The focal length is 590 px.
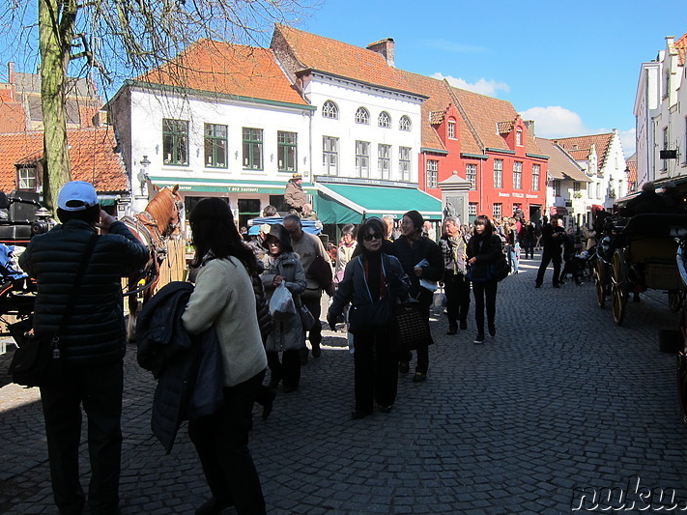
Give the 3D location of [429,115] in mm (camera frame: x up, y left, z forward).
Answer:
(8579, -5198, 35503)

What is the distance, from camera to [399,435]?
14.9 feet

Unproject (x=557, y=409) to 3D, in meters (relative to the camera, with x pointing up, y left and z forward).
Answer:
(-1.32, -1.86, 5.10)

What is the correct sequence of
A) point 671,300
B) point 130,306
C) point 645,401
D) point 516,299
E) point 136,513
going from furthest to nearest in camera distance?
point 516,299, point 671,300, point 130,306, point 645,401, point 136,513

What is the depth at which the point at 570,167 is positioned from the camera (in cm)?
5166

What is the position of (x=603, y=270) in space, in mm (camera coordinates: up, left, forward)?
(-223, -4627, 10385)

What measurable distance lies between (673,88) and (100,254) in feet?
89.9

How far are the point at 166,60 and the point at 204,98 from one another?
398 inches

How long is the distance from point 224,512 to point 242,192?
21.2 m

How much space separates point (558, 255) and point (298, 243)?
949cm

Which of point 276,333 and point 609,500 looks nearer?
point 609,500

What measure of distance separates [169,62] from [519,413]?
8.30 m

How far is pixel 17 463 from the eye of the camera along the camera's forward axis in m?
4.17

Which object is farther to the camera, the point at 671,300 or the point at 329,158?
the point at 329,158

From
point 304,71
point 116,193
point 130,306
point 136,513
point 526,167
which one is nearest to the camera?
point 136,513

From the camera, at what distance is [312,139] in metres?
26.2

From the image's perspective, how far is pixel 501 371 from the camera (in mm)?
6481

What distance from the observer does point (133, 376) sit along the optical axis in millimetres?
6494

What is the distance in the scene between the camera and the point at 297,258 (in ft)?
19.2

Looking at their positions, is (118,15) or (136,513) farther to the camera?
(118,15)

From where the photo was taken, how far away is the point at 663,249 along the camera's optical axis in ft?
26.8

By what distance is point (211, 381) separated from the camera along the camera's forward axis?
2.95m

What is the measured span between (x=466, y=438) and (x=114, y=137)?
21074 mm
